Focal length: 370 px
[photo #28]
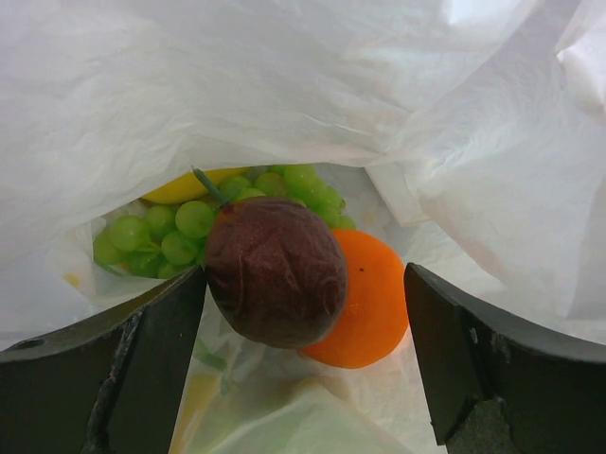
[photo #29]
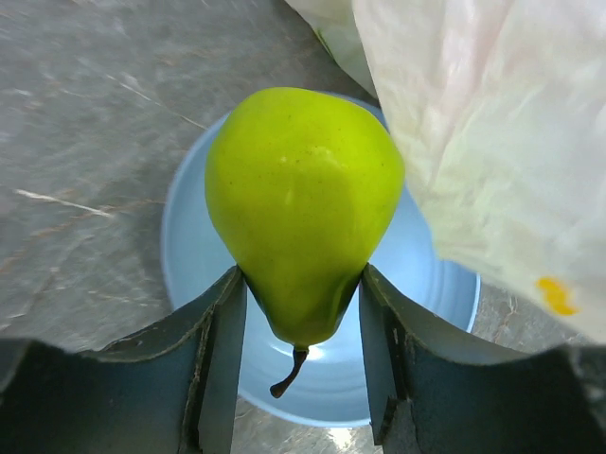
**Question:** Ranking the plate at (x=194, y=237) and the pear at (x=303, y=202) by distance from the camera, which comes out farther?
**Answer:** the plate

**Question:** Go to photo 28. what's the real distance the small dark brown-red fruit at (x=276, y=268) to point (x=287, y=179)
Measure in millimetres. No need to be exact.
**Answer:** 82 mm

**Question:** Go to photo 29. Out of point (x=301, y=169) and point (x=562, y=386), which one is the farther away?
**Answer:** point (x=301, y=169)

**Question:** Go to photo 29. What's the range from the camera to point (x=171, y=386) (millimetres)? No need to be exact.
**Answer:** 64 mm

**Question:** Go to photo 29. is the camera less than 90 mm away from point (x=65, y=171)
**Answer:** no

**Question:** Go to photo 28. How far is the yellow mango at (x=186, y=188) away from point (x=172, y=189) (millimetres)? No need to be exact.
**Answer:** 6 mm

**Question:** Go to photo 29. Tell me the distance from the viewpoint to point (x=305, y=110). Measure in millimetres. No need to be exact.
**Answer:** 117 mm

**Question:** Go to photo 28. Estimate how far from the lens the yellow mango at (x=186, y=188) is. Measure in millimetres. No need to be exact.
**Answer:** 185 mm

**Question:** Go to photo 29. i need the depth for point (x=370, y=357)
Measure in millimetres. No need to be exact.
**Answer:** 120 mm

